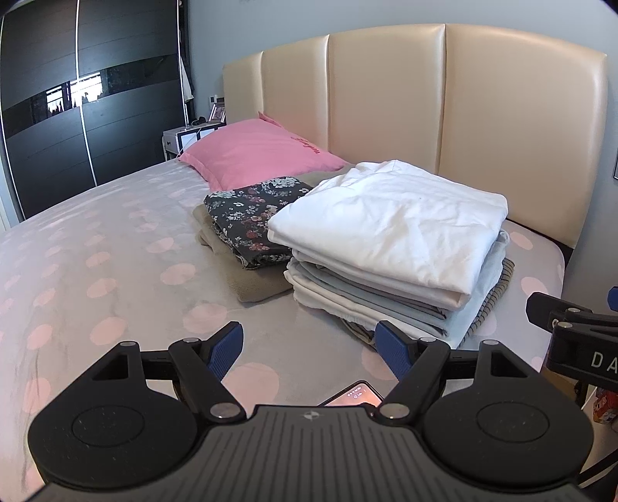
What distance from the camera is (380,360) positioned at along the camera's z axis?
1.107 ft

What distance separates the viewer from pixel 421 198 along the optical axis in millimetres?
357

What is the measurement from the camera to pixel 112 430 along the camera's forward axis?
0.147 feet

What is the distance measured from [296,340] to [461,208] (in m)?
0.279

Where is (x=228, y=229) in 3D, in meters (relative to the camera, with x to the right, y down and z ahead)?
(-0.133, -0.046, 0.455)

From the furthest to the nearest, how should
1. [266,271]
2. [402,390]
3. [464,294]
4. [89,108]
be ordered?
[89,108] > [266,271] > [464,294] > [402,390]

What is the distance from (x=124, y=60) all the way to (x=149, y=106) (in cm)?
49.3

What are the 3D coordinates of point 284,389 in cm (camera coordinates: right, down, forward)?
(-3.0, 15.0, 30.7)

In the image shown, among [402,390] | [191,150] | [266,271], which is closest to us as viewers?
[402,390]

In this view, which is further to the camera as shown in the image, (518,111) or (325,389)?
(518,111)

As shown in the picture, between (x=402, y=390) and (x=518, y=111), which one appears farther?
(x=518, y=111)

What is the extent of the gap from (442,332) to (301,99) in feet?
3.671

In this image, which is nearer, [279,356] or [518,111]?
[279,356]

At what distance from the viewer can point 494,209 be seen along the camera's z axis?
1.158ft

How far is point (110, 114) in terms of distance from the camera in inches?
65.59

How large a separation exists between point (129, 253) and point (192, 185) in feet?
1.521

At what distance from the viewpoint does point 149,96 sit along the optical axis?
5.994 feet

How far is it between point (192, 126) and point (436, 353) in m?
2.066

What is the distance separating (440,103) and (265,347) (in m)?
0.784

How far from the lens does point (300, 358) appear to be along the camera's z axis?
0.345 meters

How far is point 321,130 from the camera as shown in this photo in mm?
1088

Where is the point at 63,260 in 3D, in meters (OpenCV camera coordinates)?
(-0.659, 0.007, 0.559)

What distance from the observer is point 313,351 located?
13.89 inches
